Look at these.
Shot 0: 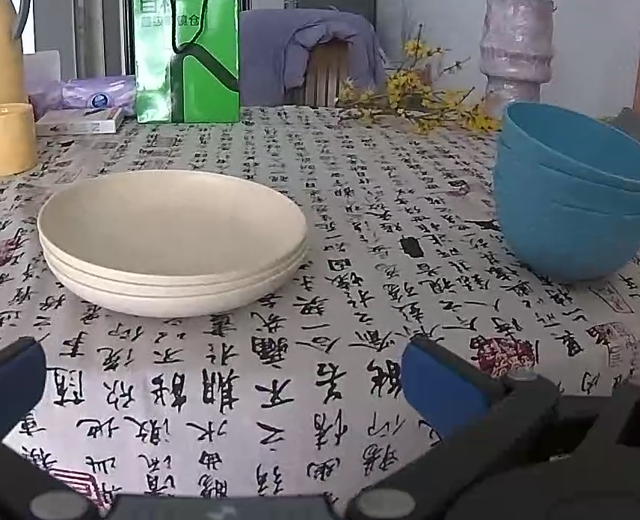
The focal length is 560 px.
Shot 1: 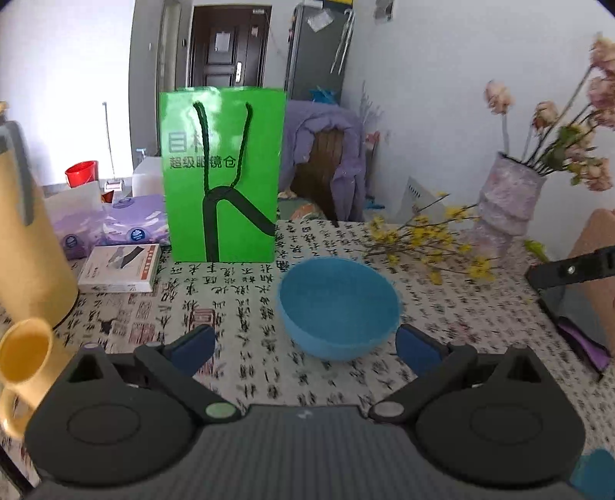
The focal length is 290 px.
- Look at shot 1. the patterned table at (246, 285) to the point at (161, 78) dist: 3609 millimetres.
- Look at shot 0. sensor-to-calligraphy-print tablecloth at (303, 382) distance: 311 millimetres.
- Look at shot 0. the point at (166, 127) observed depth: 838 millimetres.
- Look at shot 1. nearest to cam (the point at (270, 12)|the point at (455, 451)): The point at (455, 451).
